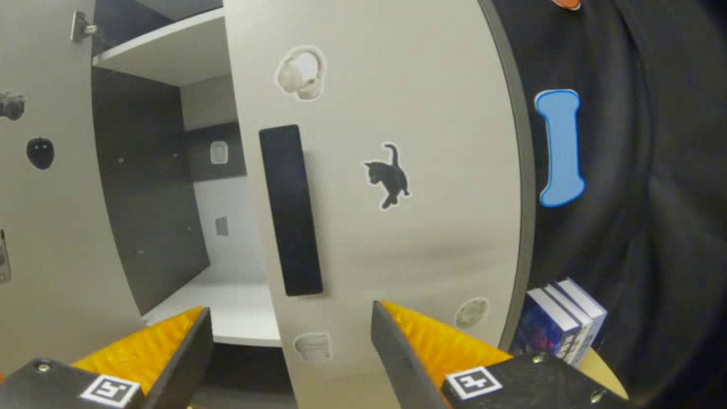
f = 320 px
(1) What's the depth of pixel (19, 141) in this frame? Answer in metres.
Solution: 0.179 m
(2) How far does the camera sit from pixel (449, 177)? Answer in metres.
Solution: 0.284 m
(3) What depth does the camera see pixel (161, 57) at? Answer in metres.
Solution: 0.365 m
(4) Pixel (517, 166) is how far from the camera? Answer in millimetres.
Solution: 286 mm
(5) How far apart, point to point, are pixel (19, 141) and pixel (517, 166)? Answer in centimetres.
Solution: 55.3 cm
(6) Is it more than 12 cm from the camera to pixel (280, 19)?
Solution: yes
